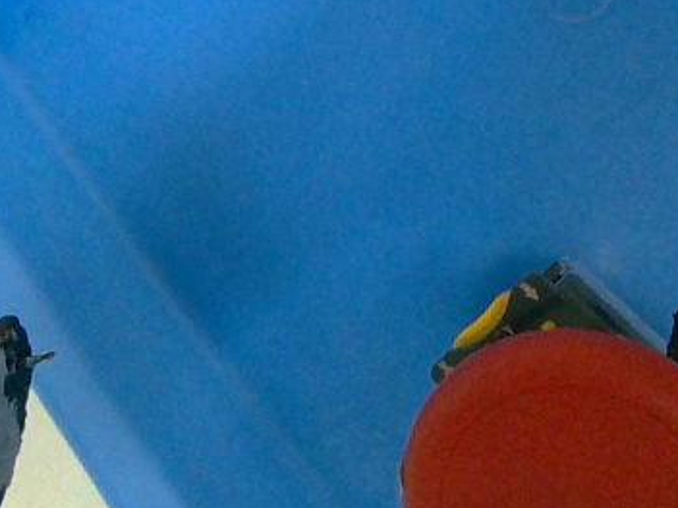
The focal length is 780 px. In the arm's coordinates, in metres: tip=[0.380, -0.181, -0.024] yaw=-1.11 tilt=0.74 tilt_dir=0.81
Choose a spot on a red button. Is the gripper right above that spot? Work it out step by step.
Red button: at (593, 472)
Spot straight below the gripper: (427, 318)
Offset right in the picture ≈ 0.026 m
Offset up in the picture ≈ -0.012 m
Picture right, in the arm's axes = (cos(yaw), sin(yaw)) = (cos(-1.11), sin(-1.11)) = (0.445, -0.896)
Picture up, in the arm's axes = (-sin(yaw), cos(yaw)) = (0.896, 0.445)
Move = offset right × picture right + offset up × picture up = 0.026 × (0.445, -0.896) + (-0.012) × (0.896, 0.445) = (0.001, -0.029) m
New position = tip + move = (0.380, -0.181) + (0.001, -0.029) = (0.381, -0.210) m
Length of the move = √(0.001² + (-0.029)²) = 0.029 m
Lined up (within 0.02 m)? 0.029 ≥ 0.02, so no
